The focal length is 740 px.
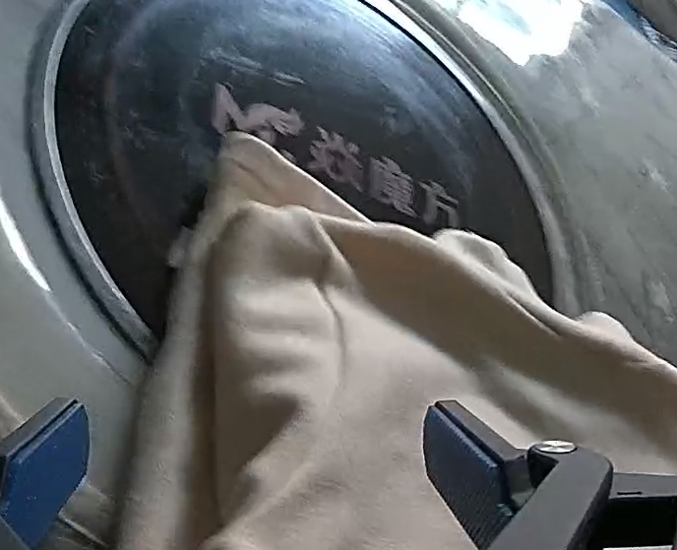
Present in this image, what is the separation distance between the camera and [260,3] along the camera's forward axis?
297 mm

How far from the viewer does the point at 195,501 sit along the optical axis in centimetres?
16.7

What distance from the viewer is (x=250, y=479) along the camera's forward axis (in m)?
0.166

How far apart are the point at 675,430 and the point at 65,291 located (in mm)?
251

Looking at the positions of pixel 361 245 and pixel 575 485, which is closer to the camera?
pixel 575 485

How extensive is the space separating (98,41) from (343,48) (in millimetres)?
122

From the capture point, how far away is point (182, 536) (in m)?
0.160

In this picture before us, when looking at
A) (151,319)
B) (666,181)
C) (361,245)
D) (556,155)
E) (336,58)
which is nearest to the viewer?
(151,319)

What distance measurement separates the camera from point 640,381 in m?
0.280

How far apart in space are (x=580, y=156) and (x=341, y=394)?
271 millimetres

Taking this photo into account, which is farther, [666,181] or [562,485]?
[666,181]

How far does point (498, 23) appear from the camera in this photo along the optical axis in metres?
0.427

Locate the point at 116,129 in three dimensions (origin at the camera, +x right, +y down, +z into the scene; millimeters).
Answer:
(-70, -46, 221)

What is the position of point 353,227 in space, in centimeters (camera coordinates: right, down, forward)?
(0.5, -1.4, 22.5)

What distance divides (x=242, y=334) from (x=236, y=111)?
102 millimetres

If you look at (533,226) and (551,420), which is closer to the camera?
(551,420)

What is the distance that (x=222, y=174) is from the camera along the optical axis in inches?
8.94

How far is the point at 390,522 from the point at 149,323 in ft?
0.277

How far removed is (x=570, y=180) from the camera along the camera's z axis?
38.2cm

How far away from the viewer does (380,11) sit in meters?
0.353

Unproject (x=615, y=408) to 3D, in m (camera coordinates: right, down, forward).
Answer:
(0.110, 0.053, 0.272)

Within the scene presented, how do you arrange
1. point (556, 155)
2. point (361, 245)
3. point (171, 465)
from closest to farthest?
point (171, 465), point (361, 245), point (556, 155)

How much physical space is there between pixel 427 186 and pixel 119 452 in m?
0.180
